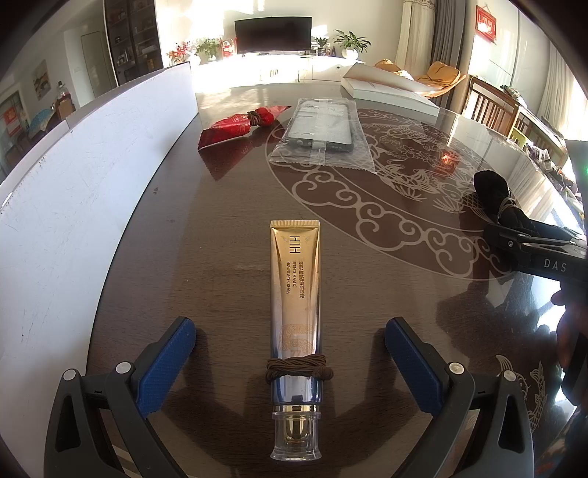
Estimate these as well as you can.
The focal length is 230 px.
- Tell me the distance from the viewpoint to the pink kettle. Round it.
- Not found
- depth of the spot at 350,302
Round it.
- 13 cm
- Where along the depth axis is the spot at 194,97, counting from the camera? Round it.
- 29 cm
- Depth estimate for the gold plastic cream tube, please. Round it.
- 11 cm
